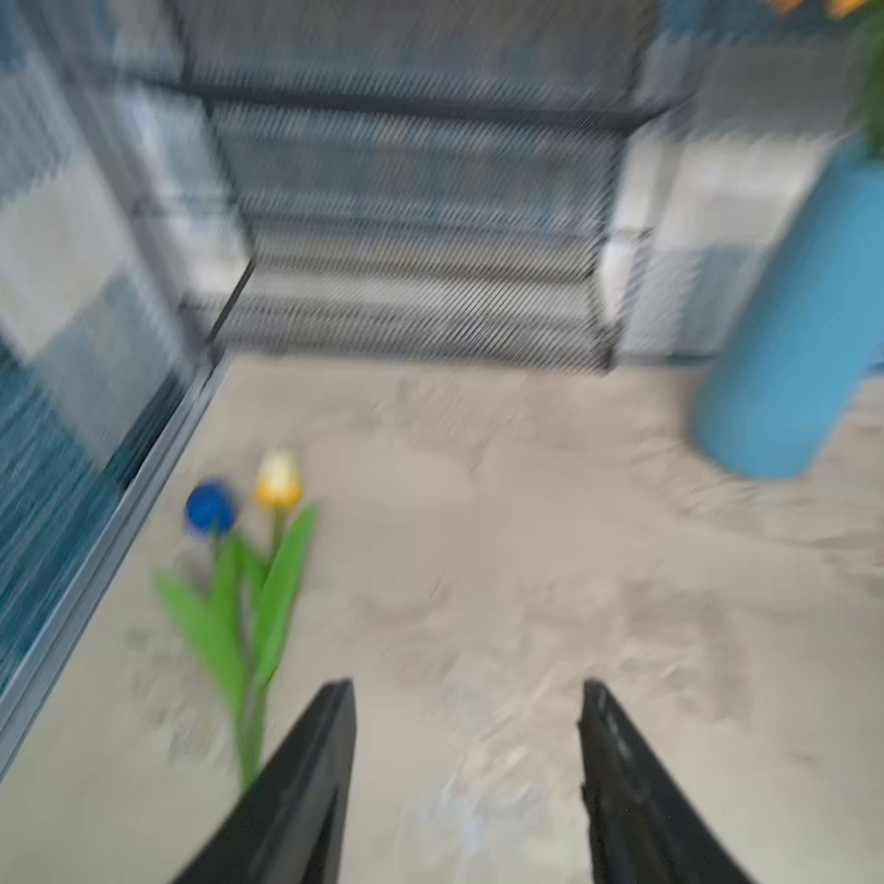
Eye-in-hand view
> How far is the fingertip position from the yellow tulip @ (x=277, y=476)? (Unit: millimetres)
approx 316mm
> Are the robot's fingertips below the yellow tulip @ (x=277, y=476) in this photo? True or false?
True.
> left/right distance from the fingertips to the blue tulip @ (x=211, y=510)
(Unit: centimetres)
Probably 17.7cm left.
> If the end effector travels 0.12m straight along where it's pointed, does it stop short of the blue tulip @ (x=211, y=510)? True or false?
true
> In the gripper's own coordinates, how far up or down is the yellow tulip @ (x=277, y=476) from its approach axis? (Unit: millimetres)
Go 113mm down.
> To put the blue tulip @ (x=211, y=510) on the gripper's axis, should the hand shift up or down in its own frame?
It's down.
